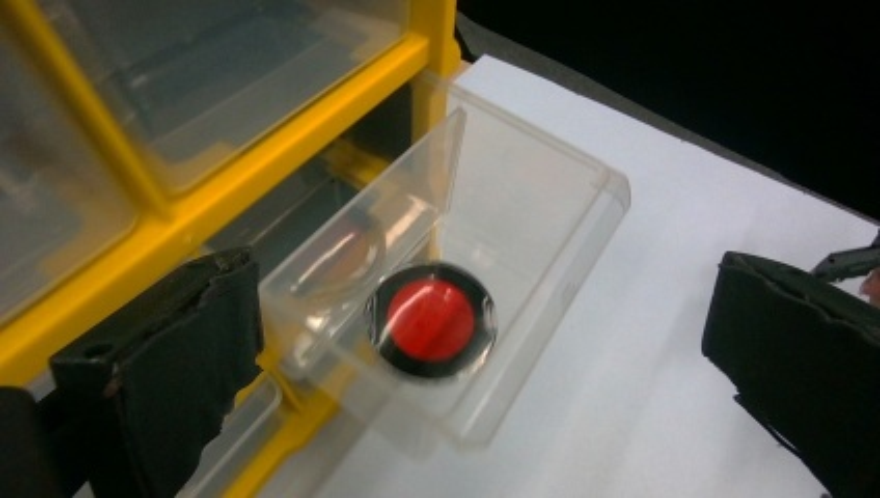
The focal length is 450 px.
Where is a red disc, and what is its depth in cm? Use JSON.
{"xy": [428, 308], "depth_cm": 21.4}
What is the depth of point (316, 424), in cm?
28.0
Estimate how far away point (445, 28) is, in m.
0.177
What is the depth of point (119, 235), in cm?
11.7
